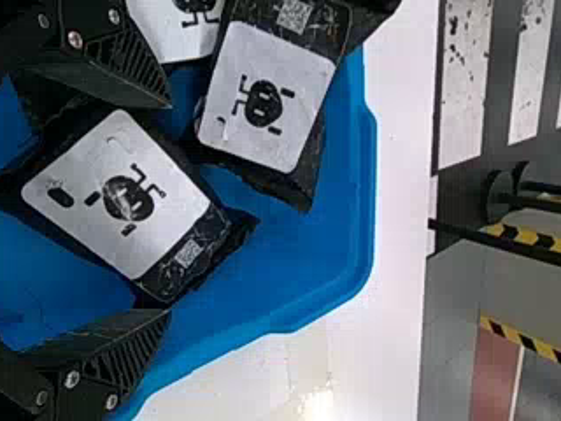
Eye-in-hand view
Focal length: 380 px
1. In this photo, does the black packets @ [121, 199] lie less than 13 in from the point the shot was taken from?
Yes
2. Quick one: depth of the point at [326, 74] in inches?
7.3 in
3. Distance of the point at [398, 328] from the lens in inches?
17.0 in
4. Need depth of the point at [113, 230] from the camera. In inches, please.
7.2 in
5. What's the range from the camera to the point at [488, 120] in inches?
76.3 in
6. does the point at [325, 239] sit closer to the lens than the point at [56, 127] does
No
